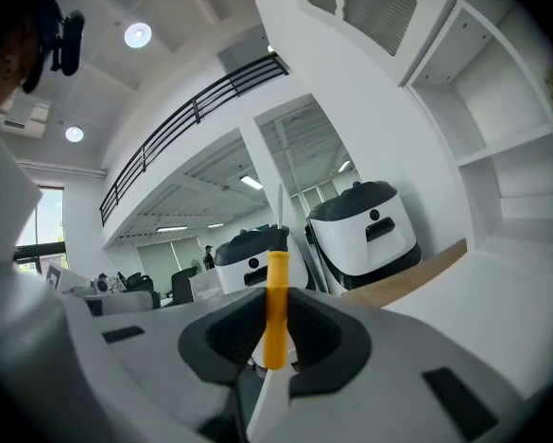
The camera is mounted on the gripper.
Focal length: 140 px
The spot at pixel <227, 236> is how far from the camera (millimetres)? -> roughly 6662 millimetres
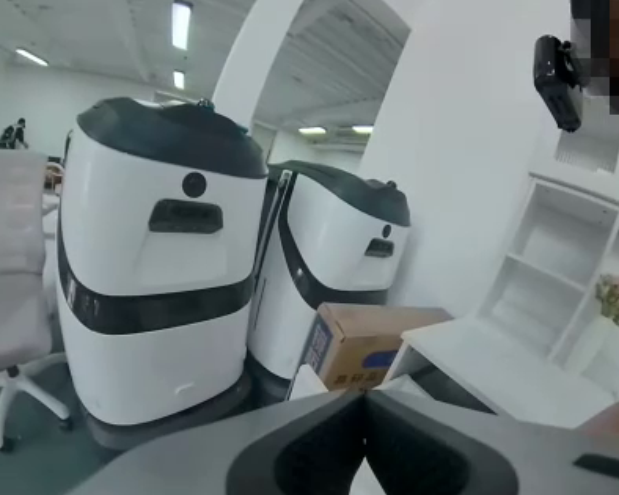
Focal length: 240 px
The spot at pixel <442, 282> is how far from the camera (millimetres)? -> roughly 978 millimetres
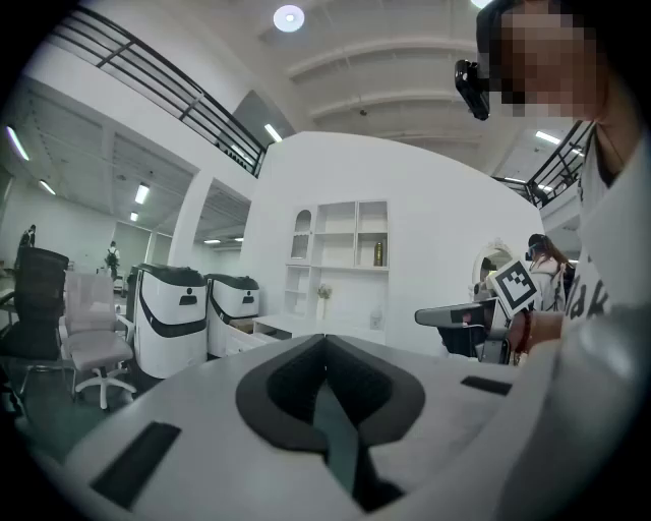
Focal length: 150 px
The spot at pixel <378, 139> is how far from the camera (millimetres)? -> roughly 1734 millimetres
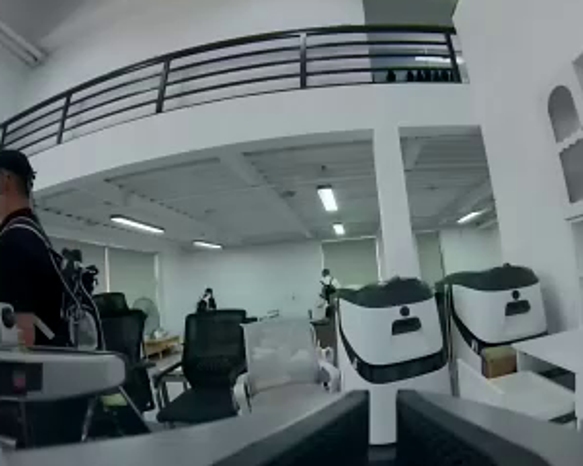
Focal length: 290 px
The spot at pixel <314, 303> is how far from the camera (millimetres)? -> roughly 6762 millimetres
